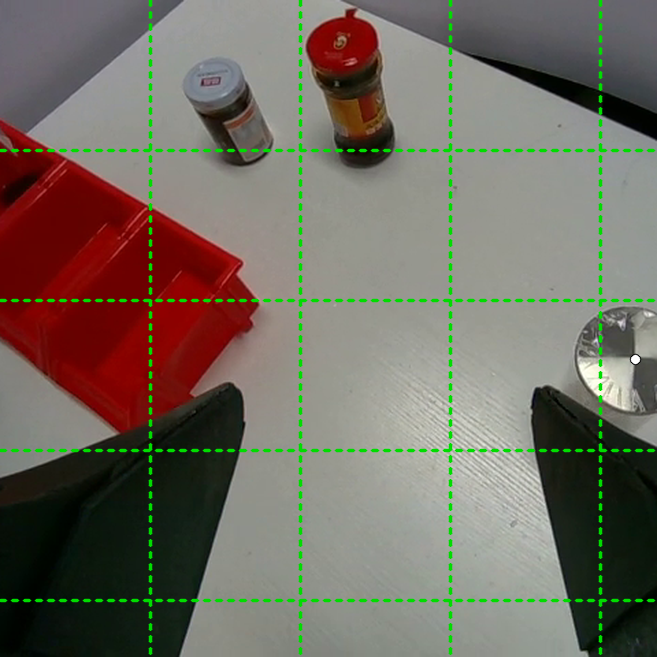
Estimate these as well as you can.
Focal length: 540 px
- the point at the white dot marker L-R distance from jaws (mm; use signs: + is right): 140
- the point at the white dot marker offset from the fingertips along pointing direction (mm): 109
